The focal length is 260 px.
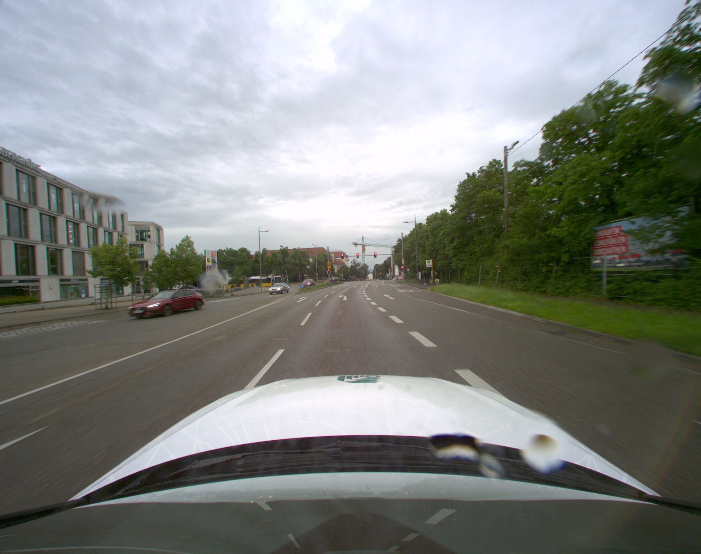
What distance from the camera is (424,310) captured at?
37.7 ft

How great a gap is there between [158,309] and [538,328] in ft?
57.6

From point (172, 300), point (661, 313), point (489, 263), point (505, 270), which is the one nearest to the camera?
point (661, 313)

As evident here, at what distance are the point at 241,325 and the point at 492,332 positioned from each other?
7610mm

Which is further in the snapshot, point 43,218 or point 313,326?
point 43,218

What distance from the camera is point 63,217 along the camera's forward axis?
112 ft

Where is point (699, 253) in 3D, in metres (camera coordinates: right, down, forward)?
(10.95, -0.67, 8.34)

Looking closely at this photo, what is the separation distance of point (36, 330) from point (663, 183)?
1044 inches

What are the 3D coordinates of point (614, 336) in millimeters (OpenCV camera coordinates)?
(5527, 1274, 5585)

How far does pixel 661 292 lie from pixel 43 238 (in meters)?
52.9

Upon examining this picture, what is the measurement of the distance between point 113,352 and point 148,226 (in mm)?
70770

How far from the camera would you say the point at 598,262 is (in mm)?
12957

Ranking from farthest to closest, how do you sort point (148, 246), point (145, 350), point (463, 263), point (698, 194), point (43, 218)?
1. point (148, 246)
2. point (43, 218)
3. point (463, 263)
4. point (698, 194)
5. point (145, 350)

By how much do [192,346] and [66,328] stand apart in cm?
1137

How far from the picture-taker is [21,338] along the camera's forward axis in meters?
10.2

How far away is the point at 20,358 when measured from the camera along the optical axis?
6.27 meters

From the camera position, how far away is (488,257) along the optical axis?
25.9 m

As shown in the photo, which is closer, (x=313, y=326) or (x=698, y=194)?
(x=313, y=326)

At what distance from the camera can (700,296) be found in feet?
26.1

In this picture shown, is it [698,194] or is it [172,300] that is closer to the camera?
[698,194]

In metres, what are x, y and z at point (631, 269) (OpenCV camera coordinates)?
(11.87, -0.26, 11.28)

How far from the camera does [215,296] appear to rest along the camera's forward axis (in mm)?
30971

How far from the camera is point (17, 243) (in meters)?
27.6
